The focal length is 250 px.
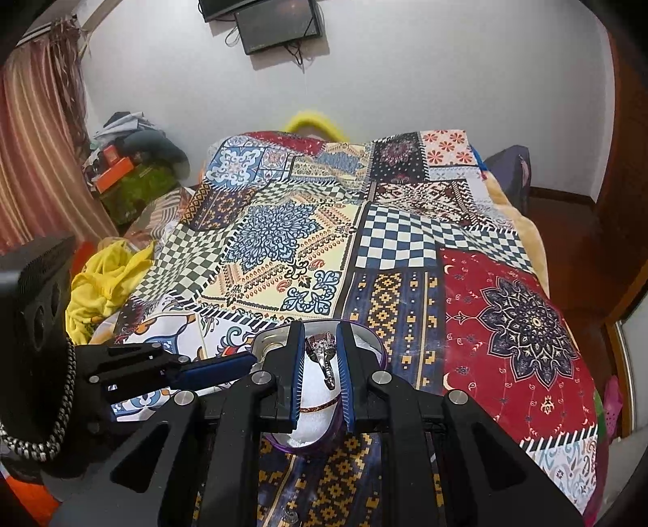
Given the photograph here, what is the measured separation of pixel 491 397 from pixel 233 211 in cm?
49.7

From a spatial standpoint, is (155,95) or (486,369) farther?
(155,95)

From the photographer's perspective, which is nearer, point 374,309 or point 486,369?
point 486,369

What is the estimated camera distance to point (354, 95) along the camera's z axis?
104.5 centimetres

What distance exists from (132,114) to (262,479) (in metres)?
1.913

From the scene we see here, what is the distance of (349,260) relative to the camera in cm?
25.9

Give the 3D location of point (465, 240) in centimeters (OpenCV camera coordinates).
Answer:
(18.2, -3.4, 26.6)

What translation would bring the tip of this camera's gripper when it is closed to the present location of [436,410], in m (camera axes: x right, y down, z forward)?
(0.037, 0.009, -0.065)

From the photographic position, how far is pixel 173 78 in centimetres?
102.4

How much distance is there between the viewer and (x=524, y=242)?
0.289 meters

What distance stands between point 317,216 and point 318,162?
0.962 ft

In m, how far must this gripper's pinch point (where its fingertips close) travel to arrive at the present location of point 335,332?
0.051

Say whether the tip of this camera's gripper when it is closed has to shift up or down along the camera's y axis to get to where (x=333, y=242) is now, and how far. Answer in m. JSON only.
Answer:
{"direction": "up", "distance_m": 0.065}

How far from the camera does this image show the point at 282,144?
62.4 centimetres

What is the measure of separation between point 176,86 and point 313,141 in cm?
120.0

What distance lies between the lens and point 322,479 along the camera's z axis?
11.9 cm

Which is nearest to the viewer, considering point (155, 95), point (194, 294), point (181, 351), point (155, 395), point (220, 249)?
point (155, 395)

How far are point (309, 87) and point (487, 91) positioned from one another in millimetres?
946

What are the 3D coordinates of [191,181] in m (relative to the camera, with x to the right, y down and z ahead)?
(-0.917, -0.637, 1.601)

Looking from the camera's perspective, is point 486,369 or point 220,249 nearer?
point 486,369

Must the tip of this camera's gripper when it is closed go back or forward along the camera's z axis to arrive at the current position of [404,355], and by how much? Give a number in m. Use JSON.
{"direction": "forward", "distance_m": 0.045}

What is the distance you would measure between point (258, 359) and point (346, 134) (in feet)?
4.350

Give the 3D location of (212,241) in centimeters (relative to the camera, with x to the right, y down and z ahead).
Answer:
(-16.8, -4.4, 37.8)

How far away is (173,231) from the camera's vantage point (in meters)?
0.457

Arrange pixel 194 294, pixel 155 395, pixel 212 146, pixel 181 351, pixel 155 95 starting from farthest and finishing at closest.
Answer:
pixel 155 95 → pixel 212 146 → pixel 194 294 → pixel 181 351 → pixel 155 395

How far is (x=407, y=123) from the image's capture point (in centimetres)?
109.3

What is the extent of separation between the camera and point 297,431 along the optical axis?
0.430 feet
